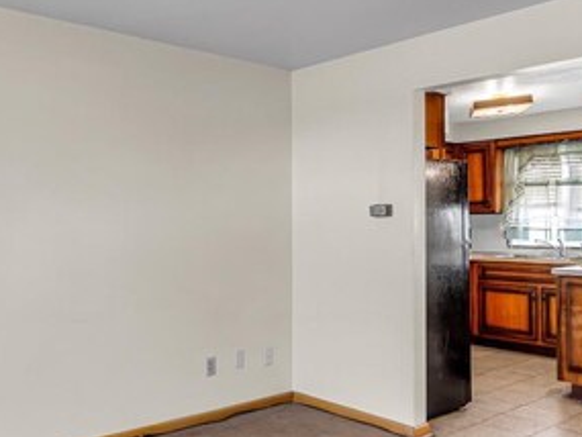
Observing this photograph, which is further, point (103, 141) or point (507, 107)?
point (507, 107)

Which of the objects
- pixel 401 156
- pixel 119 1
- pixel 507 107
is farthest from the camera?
pixel 507 107

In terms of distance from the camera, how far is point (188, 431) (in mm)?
3952

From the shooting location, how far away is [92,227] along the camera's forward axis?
3548 millimetres

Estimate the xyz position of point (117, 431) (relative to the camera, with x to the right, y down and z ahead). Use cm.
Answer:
(-105, 129, 365)

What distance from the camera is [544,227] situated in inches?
287

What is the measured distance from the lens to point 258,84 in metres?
4.59

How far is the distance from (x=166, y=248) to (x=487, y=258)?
4.12m

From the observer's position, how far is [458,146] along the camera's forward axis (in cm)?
762

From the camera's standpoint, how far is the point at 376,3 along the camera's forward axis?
11.2 feet

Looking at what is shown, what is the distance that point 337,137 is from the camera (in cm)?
454

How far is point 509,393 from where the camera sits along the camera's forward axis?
5.23 meters

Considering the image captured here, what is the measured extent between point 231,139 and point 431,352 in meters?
1.98

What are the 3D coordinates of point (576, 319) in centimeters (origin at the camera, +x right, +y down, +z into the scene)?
(209, 76, 511)

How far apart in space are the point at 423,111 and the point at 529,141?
336cm

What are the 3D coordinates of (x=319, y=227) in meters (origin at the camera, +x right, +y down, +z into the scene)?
(0.18, 0.07, 4.64)

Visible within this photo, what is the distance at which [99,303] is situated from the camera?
357 cm

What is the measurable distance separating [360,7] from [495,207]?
447cm

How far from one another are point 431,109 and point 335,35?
914mm

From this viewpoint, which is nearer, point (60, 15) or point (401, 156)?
point (60, 15)

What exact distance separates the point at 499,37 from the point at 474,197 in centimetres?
393

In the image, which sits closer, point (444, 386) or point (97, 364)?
point (97, 364)

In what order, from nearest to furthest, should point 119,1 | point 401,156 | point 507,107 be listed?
point 119,1 → point 401,156 → point 507,107
